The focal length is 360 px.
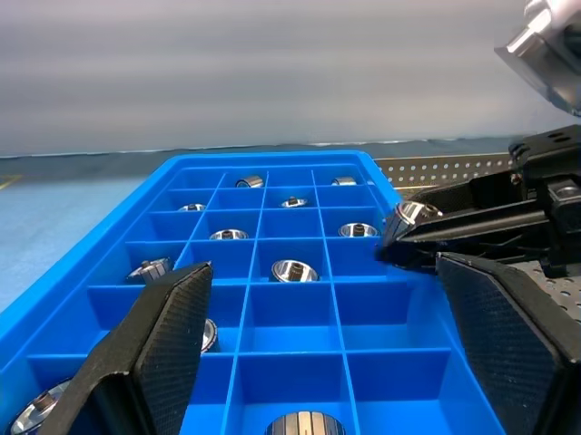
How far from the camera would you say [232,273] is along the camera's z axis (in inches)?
10.71

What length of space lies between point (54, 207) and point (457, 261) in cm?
55.4

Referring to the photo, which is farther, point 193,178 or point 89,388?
point 193,178

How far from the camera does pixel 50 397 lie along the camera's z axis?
0.522 ft

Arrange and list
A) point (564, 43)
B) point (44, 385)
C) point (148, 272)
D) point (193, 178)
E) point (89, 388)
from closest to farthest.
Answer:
point (89, 388) < point (564, 43) < point (44, 385) < point (148, 272) < point (193, 178)

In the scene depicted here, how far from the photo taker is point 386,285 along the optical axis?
21.5 centimetres

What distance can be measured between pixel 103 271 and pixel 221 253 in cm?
7.9

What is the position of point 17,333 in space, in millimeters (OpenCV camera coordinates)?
(-126, 52, 164)

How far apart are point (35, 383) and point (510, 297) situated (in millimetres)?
203

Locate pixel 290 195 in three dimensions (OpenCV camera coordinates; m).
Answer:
(-0.001, -0.025, 0.361)

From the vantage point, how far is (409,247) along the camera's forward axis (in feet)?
0.53

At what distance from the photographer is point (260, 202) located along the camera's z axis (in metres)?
0.35

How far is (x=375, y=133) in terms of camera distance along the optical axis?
66.8 cm

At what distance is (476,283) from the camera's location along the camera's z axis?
0.08 m

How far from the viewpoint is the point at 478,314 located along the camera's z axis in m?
0.08

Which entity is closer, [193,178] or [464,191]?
[464,191]

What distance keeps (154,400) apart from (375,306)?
179mm

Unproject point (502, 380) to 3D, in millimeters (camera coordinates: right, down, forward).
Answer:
(44, 33, 73)

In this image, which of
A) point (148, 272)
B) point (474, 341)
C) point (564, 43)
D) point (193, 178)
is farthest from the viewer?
point (193, 178)

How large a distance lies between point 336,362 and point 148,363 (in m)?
0.12

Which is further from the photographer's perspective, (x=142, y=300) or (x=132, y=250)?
(x=132, y=250)

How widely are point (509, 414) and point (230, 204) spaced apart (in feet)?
1.01

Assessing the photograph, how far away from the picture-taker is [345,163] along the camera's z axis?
41.1 cm
